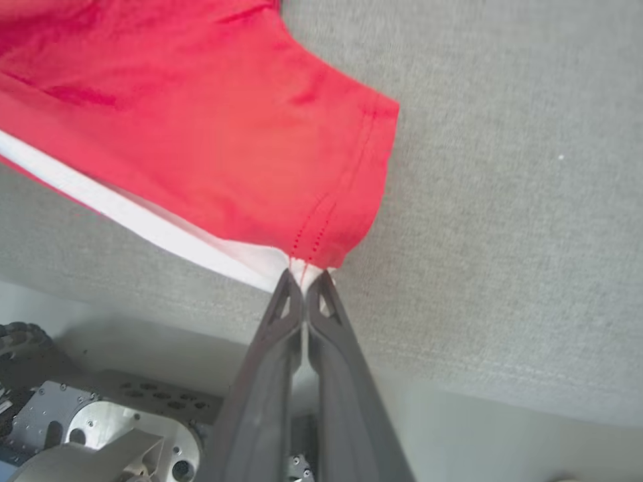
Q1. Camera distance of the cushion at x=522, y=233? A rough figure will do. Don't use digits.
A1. nineteen centimetres

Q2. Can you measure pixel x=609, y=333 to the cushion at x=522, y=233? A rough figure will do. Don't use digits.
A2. eight centimetres

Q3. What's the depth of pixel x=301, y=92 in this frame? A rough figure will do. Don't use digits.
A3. twenty centimetres

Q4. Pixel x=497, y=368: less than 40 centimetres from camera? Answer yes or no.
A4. yes

